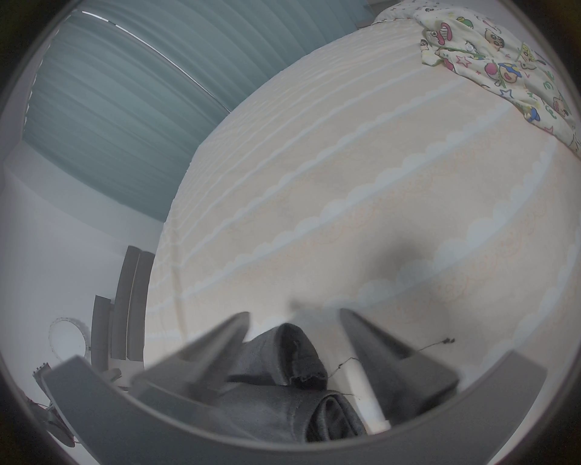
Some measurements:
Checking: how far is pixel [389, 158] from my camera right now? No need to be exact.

Roughly 0.12m.

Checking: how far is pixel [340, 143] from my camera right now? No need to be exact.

Roughly 0.16m.

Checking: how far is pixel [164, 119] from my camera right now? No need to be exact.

Roughly 0.91m.

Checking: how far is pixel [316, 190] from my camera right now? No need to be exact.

Roughly 0.15m.

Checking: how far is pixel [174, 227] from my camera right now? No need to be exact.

Roughly 0.43m.

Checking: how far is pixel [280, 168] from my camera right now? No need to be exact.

Roughly 0.21m.

